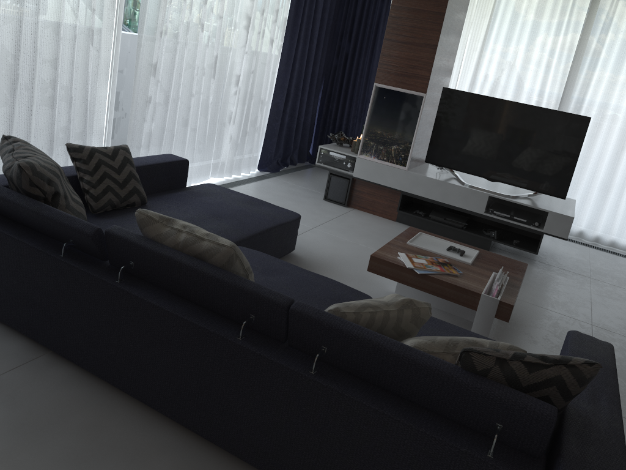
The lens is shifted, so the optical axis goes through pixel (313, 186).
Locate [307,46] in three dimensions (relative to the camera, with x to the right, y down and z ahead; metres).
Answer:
(-0.06, -1.56, 6.00)

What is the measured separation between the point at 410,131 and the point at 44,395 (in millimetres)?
3641

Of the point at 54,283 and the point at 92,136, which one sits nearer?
the point at 54,283

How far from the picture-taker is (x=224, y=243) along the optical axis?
1909mm

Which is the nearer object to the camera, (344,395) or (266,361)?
(344,395)

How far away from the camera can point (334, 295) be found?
2541 millimetres

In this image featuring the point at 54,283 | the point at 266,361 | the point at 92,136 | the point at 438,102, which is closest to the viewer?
the point at 266,361

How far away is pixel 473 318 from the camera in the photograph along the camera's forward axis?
10.8 feet

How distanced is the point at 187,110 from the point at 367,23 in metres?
2.83

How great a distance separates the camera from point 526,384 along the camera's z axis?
1.54 meters

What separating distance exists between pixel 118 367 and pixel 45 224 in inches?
25.4

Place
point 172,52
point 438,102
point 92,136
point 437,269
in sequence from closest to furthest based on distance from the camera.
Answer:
1. point 437,269
2. point 92,136
3. point 172,52
4. point 438,102

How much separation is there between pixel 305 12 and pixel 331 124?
1.46 meters

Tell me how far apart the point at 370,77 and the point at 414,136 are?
187cm

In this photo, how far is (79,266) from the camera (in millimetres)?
2071

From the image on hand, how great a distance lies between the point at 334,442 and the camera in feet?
5.41

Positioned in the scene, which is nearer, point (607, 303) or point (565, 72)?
point (607, 303)

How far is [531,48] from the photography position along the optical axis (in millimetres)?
5673

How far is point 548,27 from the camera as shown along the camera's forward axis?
5591 millimetres

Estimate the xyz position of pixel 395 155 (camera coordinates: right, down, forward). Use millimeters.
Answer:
(751, -283, 4931)

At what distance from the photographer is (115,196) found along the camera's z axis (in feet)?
9.79

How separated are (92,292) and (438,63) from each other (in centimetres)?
374

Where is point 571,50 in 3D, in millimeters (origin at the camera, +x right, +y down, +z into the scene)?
(2648, -1396, 5536)
